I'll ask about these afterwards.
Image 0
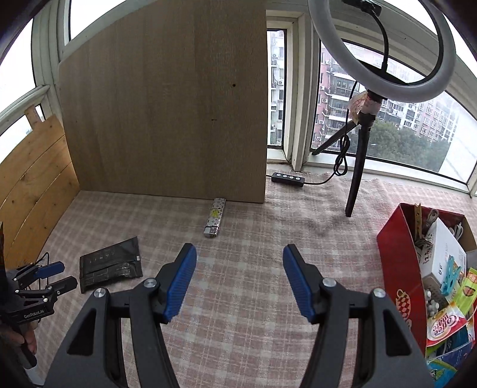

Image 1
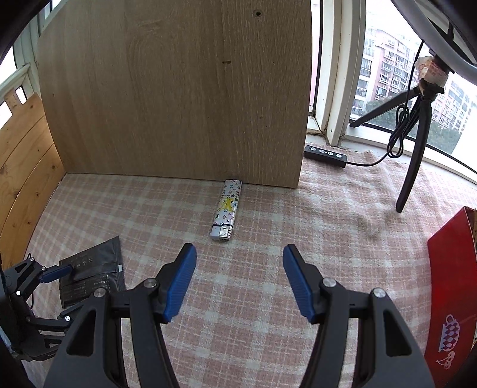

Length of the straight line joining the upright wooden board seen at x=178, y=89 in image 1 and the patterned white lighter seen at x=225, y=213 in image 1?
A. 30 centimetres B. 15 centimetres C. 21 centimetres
B. 15 centimetres
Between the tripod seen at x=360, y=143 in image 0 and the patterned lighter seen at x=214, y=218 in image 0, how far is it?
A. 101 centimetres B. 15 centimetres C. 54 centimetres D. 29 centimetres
D. 29 centimetres
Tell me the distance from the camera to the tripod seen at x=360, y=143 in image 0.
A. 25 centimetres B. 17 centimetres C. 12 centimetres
A. 25 centimetres
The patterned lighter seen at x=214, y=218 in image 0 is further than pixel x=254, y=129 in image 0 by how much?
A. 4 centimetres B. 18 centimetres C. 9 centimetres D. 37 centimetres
A. 4 centimetres
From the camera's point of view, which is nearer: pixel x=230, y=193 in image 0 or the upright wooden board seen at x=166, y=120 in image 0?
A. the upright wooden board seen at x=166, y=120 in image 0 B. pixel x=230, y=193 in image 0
A. the upright wooden board seen at x=166, y=120 in image 0
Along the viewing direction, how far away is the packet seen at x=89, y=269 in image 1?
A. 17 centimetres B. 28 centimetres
A. 17 centimetres
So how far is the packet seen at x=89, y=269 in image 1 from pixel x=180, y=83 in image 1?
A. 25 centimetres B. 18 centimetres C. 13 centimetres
A. 25 centimetres
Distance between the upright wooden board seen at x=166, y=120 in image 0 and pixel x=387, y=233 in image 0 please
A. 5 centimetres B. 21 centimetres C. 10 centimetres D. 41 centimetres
D. 41 centimetres
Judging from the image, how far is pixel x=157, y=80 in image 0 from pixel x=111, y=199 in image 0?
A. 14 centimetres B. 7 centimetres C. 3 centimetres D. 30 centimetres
D. 30 centimetres
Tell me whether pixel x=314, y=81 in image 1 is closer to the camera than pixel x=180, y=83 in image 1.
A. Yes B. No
B. No
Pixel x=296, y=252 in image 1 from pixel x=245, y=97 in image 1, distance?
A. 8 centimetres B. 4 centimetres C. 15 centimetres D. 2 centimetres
C. 15 centimetres
